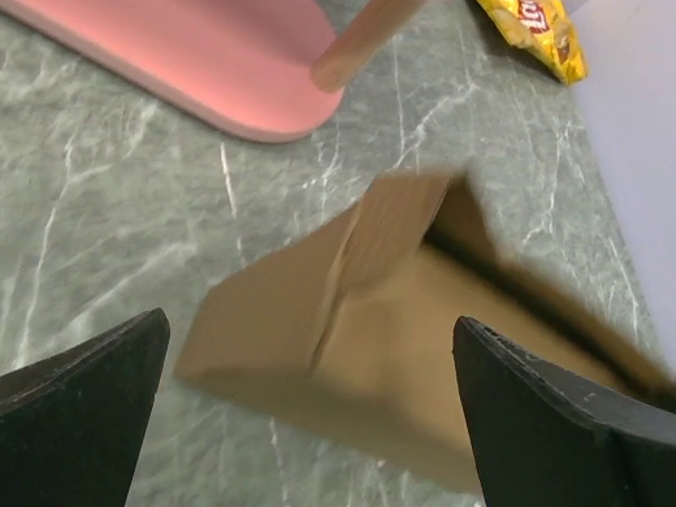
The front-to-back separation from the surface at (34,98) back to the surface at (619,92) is 45.2 centimeters.
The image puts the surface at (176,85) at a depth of 35.6 centimeters.
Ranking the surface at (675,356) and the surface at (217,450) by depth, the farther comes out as the surface at (675,356).
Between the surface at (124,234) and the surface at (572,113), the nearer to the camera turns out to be the surface at (124,234).
